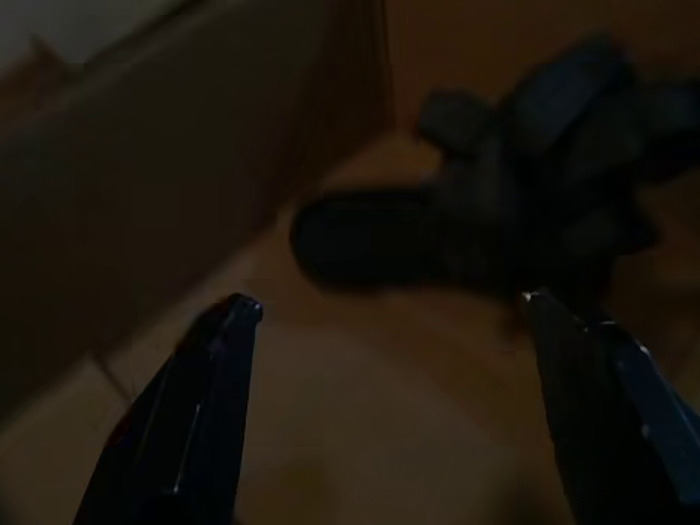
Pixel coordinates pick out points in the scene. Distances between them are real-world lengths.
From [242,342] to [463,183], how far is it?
0.761 feet

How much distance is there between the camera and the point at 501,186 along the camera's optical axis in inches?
11.59

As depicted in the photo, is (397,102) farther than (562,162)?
Yes

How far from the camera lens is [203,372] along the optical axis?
81 mm

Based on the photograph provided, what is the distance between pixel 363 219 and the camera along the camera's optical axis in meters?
0.427

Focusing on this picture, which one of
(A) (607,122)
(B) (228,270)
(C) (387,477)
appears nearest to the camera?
(A) (607,122)

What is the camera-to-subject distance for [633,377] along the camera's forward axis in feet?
0.260

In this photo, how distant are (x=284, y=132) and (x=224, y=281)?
0.382 ft

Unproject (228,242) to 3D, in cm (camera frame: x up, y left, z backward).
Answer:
(1.6, 8.9, -44.4)

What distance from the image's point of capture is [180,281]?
428 millimetres

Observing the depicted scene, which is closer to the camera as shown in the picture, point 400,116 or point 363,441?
point 363,441

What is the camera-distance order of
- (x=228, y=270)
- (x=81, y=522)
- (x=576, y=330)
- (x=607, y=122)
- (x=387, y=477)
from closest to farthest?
(x=81, y=522) → (x=576, y=330) → (x=607, y=122) → (x=387, y=477) → (x=228, y=270)

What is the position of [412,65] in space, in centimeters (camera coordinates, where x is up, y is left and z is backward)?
(14.9, -4.8, -45.1)

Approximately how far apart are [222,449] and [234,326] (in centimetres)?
1.9

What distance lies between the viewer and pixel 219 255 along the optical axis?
44.5 centimetres

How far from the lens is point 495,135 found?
0.295m

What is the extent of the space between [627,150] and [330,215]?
0.731 feet

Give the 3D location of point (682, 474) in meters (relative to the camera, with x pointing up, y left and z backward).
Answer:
(-0.023, -0.037, -0.069)

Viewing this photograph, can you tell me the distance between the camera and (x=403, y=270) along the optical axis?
41.6 centimetres

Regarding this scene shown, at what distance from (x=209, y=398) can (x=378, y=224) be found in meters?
0.351

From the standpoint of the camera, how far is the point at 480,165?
11.82 inches

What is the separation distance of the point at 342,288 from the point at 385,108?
0.534 ft

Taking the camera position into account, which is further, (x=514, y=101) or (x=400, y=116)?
(x=400, y=116)
